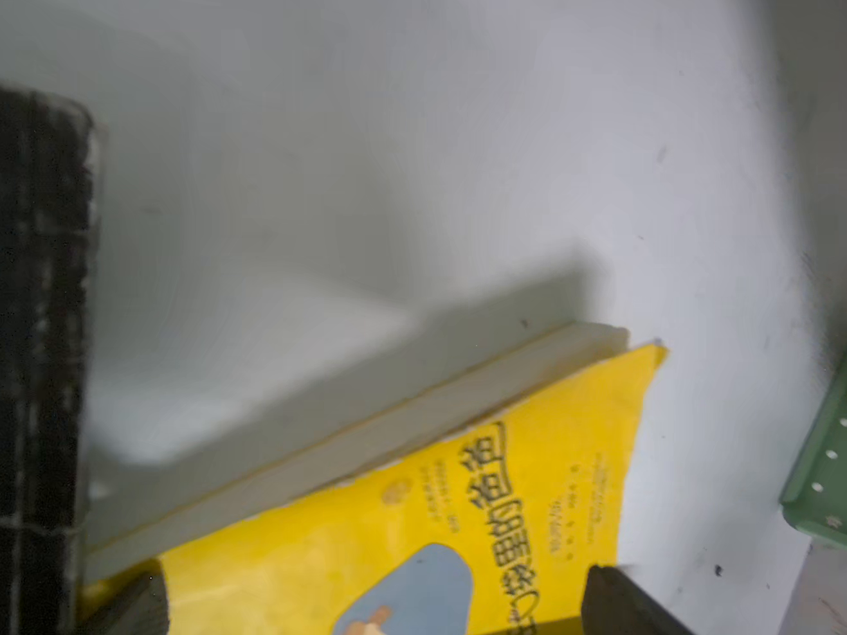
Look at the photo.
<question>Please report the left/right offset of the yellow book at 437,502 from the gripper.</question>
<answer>Right by 1.8 cm.</answer>
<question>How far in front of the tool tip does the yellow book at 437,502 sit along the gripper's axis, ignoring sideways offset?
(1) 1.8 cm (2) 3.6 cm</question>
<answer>(2)</answer>
